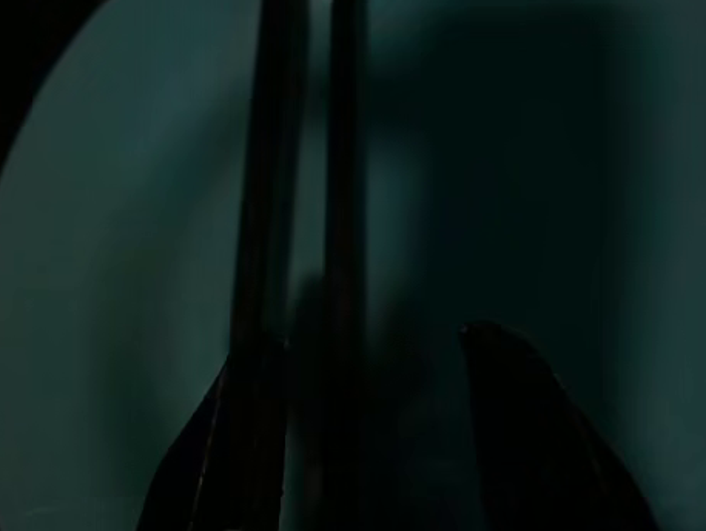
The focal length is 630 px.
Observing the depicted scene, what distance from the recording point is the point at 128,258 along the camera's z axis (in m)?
0.139

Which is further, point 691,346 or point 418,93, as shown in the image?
point 418,93

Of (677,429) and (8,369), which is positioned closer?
(677,429)

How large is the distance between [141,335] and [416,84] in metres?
0.082

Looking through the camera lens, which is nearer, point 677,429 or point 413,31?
point 677,429

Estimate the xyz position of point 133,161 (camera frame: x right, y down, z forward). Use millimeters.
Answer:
(-52, -24, 145)

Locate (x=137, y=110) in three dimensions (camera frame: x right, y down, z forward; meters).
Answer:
(-0.051, -0.037, 0.147)

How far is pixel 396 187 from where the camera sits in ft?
0.445

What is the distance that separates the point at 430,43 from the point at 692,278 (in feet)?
0.241

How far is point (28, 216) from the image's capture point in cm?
14.3

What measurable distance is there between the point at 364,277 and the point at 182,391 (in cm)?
4.6

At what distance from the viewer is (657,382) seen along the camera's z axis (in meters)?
0.114

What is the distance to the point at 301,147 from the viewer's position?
0.426ft

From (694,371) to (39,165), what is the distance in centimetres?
14.6

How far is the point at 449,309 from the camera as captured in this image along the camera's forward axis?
116 mm

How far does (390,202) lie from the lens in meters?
0.135

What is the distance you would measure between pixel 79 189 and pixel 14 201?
0.016 meters

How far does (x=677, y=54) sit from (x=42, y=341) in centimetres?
14.6

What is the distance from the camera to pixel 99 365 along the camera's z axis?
0.131 m

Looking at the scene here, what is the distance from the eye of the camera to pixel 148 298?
5.37 inches

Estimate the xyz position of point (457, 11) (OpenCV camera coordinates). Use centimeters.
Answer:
(2.3, -5.7, 14.2)
